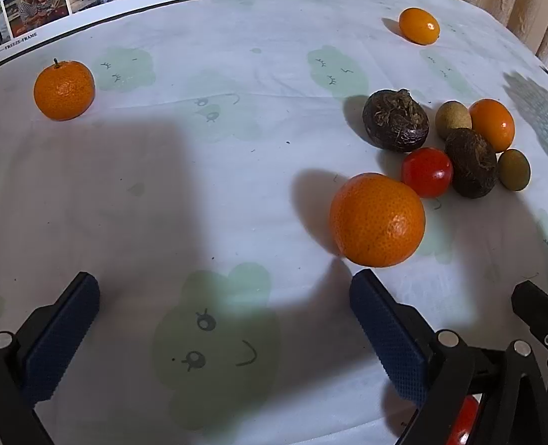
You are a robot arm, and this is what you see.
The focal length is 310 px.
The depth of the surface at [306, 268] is 122 millimeters.
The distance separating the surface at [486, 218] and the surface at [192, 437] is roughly 177 millimeters.
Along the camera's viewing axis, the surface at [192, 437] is 85 millimeters out.
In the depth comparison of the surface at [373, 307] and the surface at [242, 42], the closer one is the surface at [373, 307].
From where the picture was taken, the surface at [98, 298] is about 101 millimeters away.
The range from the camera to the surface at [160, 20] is 217 millimeters.
